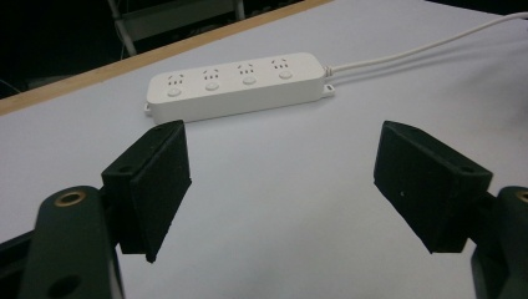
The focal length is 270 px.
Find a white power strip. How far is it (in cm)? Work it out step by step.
Pixel: (193, 95)
Endpoints: (147, 101), (324, 75)
Size in the image = √((324 − 147)² + (101 − 75)²) = 179 px
Physical size ≈ 19.8 cm
Depth = focal length × physical size ÷ size in the image = 270 × 19.8 ÷ 179 = 29.9 cm
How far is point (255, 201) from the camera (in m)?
0.225
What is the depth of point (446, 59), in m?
0.373
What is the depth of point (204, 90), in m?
0.297
